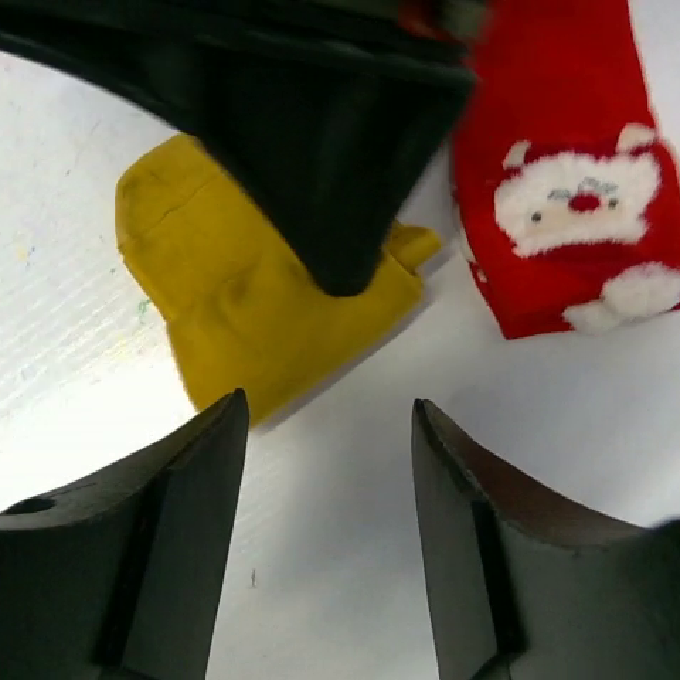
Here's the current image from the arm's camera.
**Swinging the camera right or left: which one points it more away from the red sock at (568,191)?**
left

**In the camera's view, shifting the gripper which way, right or left, would narrow the sideways gap to the red sock at (568,191)?**
right

